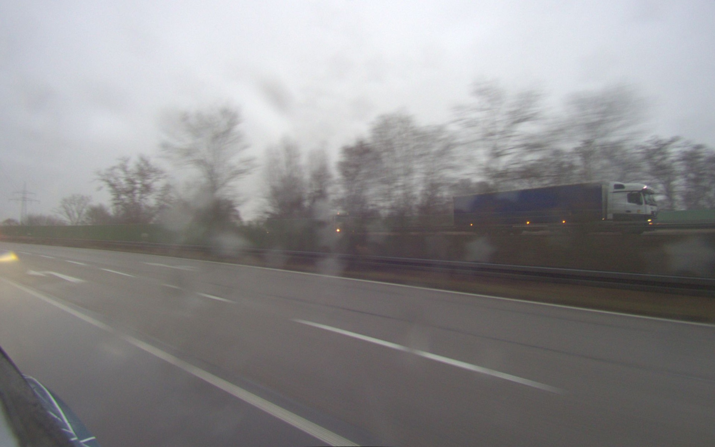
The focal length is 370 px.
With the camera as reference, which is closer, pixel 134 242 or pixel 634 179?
pixel 634 179

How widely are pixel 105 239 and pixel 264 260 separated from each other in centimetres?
2077

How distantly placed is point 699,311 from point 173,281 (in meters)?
11.8

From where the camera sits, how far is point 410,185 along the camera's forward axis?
1131 inches

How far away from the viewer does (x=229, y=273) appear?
1255cm

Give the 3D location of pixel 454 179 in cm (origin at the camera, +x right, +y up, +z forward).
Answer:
(767, 311, 2767)

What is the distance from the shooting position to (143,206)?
128ft

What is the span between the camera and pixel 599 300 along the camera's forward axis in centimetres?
703

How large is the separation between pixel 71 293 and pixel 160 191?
3471 cm

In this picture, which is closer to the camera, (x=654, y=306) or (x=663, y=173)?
(x=654, y=306)

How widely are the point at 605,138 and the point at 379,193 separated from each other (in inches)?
596

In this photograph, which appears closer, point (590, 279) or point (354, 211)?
point (590, 279)

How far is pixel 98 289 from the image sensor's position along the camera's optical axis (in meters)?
9.43

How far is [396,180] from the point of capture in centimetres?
3054

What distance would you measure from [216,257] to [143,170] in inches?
1013

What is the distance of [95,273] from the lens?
12981 millimetres

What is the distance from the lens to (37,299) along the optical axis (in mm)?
8157

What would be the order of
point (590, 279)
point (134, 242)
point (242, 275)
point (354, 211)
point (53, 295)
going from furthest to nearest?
point (354, 211) > point (134, 242) > point (242, 275) > point (53, 295) > point (590, 279)

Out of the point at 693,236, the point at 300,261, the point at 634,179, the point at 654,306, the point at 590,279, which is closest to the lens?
the point at 654,306

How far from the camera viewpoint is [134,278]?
11.5 meters

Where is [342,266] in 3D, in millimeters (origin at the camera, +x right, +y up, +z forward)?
(-323, -1504, 12837)

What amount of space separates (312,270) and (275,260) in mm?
3798

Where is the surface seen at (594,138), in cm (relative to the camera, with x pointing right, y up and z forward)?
(1283, 431, 1963)
